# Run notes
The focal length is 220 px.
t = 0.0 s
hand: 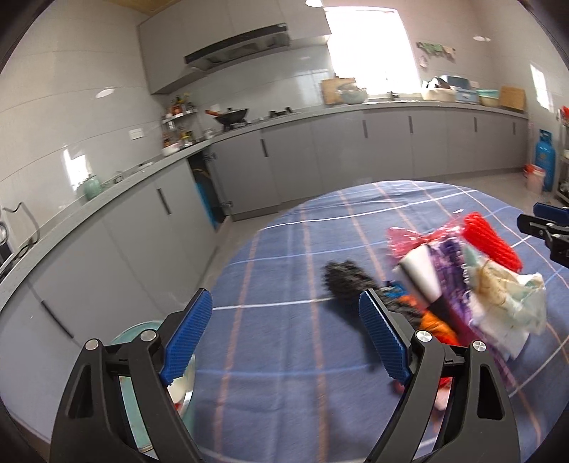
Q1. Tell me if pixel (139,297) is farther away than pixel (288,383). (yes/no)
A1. yes

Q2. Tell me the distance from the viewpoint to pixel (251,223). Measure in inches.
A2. Pixel (251,223) sits about 74.4 inches away.

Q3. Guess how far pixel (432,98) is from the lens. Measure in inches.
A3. Pixel (432,98) sits about 56.3 inches away.

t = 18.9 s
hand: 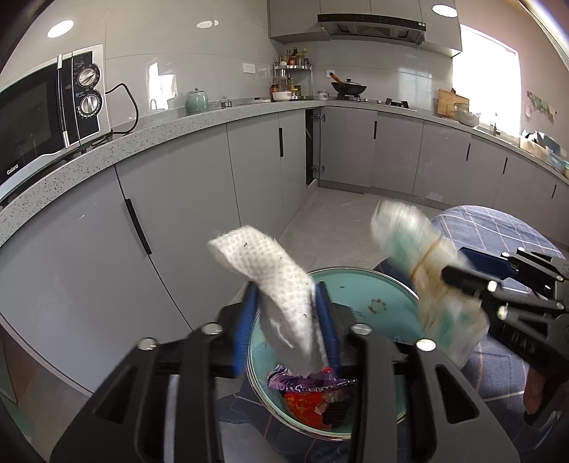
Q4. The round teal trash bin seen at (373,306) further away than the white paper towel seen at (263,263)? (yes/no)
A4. yes

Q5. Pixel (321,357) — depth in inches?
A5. Depth: 4.0 inches.

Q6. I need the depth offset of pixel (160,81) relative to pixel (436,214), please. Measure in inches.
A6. About -28.8 inches.

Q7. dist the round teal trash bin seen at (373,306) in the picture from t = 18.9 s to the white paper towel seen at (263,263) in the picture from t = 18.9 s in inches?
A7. It comes to 10.0 inches.

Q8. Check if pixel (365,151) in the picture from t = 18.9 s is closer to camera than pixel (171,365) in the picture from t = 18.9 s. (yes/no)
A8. no

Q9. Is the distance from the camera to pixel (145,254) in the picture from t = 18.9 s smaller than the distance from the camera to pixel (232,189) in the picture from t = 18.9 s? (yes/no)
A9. yes

